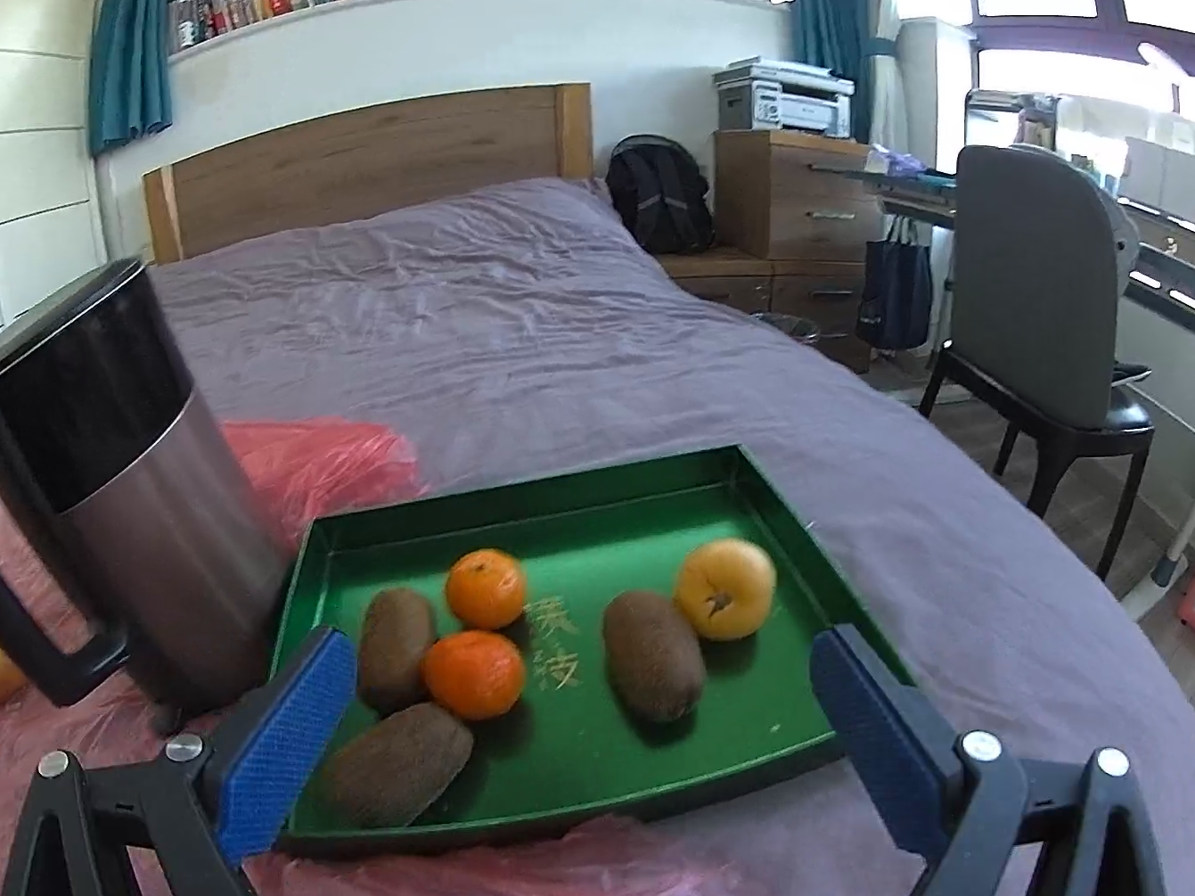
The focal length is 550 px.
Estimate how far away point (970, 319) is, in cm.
84.1
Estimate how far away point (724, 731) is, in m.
0.22
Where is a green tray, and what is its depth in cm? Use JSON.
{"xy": [511, 516], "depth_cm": 36.1}
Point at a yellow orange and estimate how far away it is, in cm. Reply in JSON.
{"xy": [726, 579], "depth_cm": 25.3}
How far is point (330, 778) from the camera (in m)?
0.18
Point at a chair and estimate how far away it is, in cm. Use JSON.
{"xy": [1036, 320], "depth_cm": 67.3}
